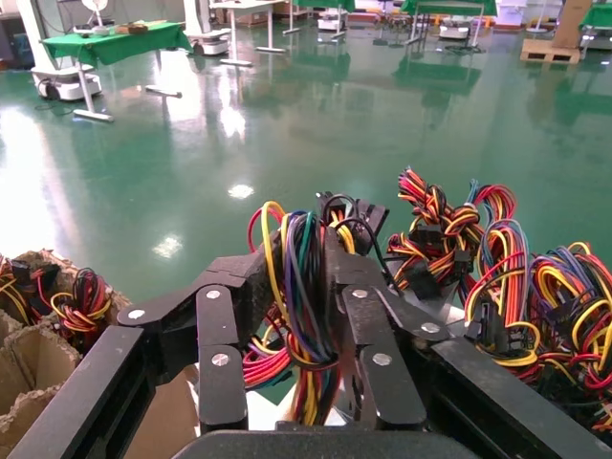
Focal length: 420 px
Question: Taking the surface at (211,137) as the reference, how far behind it is the surface at (148,91) in depth, in feet?
Answer: 3.3 feet

Question: Find the distance between the surface at (322,146) and the camera. In feet, please.
Answer: 10.4 feet

Question: What's the distance from my viewpoint to the surface at (119,215), in feet?
Answer: 7.5 feet

